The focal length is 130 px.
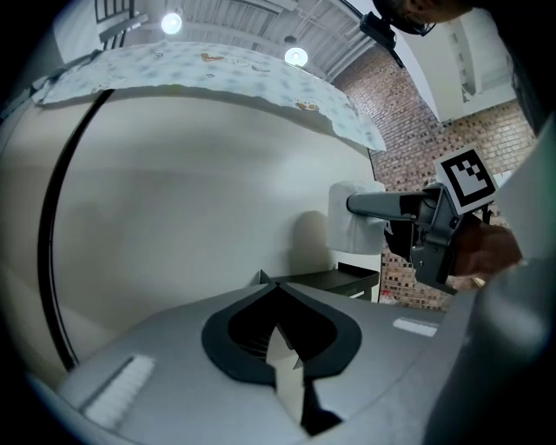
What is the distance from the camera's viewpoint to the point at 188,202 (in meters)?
0.181

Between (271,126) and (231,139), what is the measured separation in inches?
4.11

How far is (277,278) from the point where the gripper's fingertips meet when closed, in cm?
10.8

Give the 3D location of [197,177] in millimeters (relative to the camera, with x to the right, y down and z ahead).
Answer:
(-134, -70, 191)

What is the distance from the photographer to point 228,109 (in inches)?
9.03

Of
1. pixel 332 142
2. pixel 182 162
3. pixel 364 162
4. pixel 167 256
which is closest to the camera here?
pixel 167 256

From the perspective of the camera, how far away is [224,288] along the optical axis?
0.593 feet

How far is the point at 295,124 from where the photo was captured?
296 millimetres

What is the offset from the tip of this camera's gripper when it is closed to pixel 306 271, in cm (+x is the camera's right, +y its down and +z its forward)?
(4.5, 4.6, 13.2)

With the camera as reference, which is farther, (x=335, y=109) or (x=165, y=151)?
(x=335, y=109)

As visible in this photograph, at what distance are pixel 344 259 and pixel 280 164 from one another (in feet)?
0.850

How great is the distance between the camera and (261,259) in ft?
0.692

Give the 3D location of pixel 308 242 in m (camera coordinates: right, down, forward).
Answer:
(0.059, 0.043, 0.253)

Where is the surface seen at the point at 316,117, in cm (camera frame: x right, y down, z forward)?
(10.6, -28.7, 30.5)

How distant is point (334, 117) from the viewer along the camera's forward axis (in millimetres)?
370

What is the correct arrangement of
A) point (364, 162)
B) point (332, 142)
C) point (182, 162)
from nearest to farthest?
point (182, 162)
point (332, 142)
point (364, 162)

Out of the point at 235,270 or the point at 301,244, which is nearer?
the point at 235,270

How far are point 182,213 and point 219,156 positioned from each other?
4.66 inches

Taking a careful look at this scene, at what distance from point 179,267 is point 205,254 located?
0.045m

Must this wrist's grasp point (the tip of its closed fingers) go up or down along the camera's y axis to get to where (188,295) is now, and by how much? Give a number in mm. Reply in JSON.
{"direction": "down", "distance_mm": 61}

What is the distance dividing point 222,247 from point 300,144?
28.0 cm

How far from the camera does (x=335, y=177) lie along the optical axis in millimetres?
317

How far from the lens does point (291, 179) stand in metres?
0.260

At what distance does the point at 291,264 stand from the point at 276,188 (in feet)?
0.476

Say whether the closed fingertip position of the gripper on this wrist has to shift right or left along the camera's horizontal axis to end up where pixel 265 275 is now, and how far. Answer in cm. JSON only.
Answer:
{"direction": "left", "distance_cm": 2.8}

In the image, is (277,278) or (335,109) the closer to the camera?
(277,278)

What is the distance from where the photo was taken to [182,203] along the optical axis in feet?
0.577
